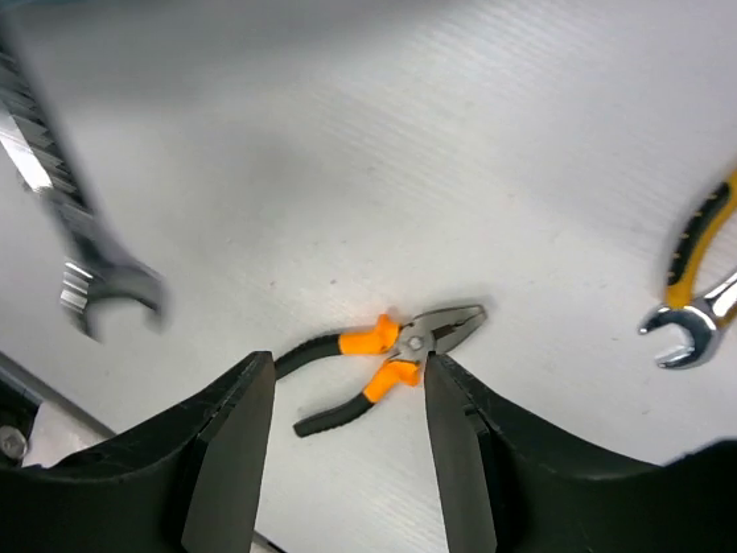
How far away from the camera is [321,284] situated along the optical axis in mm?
308

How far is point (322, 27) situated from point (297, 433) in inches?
9.31

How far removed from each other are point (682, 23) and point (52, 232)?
38.8 centimetres

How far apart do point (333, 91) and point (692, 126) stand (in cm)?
17.4

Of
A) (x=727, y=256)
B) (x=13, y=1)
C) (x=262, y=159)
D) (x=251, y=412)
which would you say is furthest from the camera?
(x=262, y=159)

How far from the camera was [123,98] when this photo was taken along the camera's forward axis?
1.041 feet

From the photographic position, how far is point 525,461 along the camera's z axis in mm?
70

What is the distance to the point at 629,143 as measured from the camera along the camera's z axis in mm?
252

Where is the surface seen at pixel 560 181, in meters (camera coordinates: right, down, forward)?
(0.095, -0.047, 0.263)

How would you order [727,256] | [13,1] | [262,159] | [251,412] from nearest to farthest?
[251,412] → [13,1] → [727,256] → [262,159]

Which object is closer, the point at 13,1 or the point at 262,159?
the point at 13,1

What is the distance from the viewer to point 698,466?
0.121 feet

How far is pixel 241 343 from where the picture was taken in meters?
0.331

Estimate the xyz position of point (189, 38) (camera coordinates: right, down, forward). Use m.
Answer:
(-0.104, -0.137, 0.298)

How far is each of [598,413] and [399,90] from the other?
20.2 cm

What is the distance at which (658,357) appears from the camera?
0.267m

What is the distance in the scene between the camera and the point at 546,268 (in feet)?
0.896

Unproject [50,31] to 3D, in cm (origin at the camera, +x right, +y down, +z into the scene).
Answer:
(-20.1, -15.5, 32.1)

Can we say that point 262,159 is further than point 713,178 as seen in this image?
Yes

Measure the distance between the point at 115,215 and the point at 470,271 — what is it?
23.1cm

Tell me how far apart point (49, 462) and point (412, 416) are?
301mm

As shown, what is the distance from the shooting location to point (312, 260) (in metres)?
0.307
